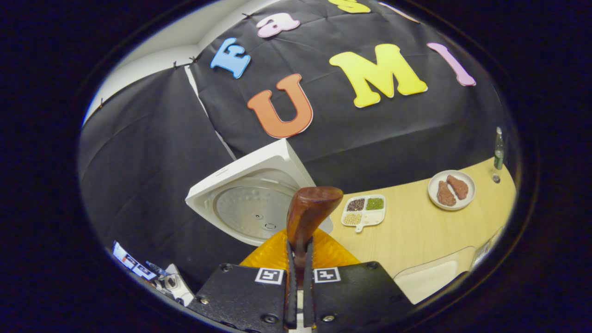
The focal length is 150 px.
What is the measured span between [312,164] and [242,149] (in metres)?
0.375

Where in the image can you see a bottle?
(498, 150)

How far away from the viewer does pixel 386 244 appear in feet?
1.023

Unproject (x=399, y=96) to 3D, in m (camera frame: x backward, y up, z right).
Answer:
(-0.409, 0.322, 0.398)

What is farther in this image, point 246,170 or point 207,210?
point 207,210

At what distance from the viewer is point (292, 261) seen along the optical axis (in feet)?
0.270

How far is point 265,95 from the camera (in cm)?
60.6

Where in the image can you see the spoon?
(311,210)

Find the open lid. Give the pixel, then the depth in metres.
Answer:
[252, 206], 0.202 metres

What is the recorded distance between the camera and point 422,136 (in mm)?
426

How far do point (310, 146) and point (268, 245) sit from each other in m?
0.590

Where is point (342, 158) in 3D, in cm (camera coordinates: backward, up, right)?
(-62.5, 5.5, 19.9)

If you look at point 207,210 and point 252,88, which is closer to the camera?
point 207,210

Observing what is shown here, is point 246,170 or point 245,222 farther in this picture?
point 245,222

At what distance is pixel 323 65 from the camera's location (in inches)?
18.61

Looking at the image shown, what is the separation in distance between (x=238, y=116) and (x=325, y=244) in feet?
2.387

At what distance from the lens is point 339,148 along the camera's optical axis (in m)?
0.613

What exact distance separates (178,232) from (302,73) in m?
1.168

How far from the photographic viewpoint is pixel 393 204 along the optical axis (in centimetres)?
43.5

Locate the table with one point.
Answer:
(416,236)

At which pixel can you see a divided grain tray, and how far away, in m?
[365,210], 0.470 m

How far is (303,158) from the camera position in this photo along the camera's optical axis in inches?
27.38
